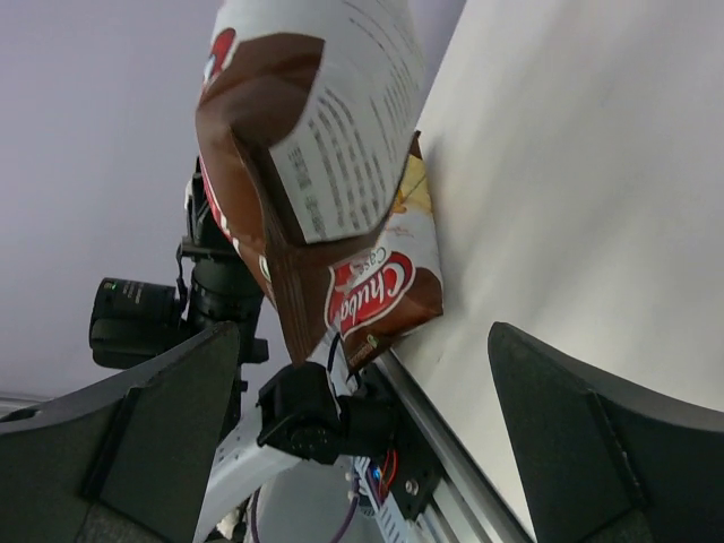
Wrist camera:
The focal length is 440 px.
the surface at (384, 500) distance from viewpoint = 47.5cm
nearest to cam (the surface at (524, 48)|the surface at (361, 163)) = the surface at (361, 163)
the surface at (36, 522) vs the surface at (7, 317) closest = the surface at (36, 522)
3D distance between the surface at (524, 48) and the surface at (36, 522) = 53.9cm
distance from camera to the surface at (586, 299) = 32.1cm
the surface at (565, 388) range from camera = 9.5cm
